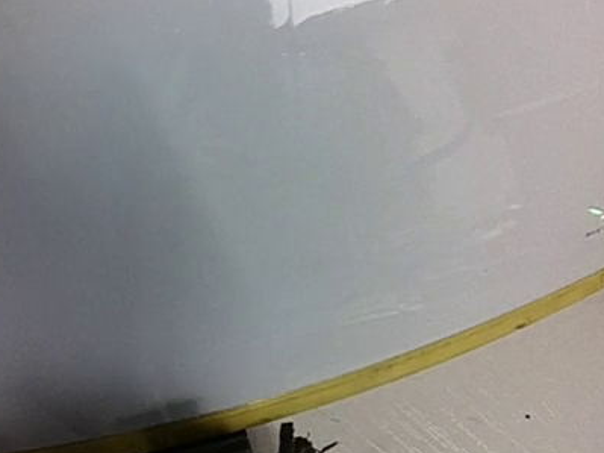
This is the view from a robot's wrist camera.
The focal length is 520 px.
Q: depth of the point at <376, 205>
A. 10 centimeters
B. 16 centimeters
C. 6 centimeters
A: A.
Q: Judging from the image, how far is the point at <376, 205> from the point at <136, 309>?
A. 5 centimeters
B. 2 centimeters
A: A.
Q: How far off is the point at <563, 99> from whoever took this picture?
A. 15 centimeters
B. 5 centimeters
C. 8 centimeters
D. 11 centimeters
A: D.
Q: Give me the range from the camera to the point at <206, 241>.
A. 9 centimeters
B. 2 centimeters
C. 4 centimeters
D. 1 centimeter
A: A.
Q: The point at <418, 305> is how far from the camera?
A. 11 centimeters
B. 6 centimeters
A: A.
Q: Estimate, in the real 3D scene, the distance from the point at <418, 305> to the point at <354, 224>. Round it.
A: 3 centimeters
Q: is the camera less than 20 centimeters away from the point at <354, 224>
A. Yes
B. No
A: A.
